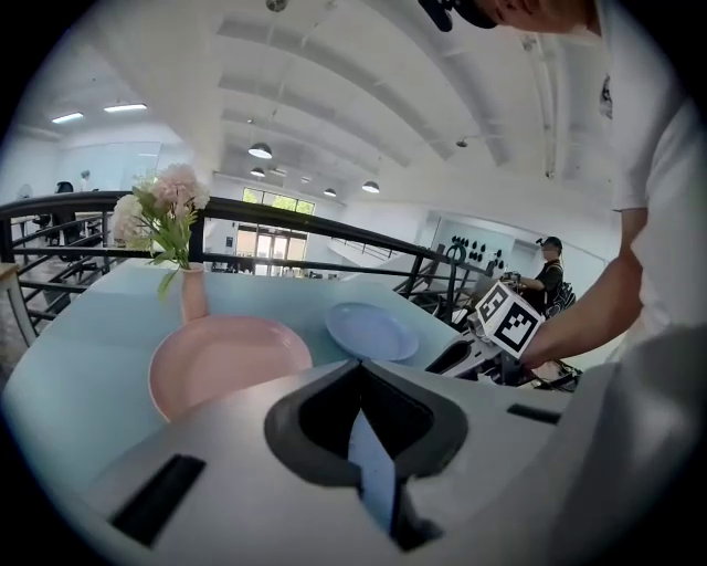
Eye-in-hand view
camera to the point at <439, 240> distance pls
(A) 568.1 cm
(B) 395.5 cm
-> A
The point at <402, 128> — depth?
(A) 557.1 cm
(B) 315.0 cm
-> B
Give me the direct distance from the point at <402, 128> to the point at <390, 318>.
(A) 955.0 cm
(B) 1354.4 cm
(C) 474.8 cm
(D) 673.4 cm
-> C
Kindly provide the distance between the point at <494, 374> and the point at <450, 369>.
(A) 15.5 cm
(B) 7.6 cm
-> B
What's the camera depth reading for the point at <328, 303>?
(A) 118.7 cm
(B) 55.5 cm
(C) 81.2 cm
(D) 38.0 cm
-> B
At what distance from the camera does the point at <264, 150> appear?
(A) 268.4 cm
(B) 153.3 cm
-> A
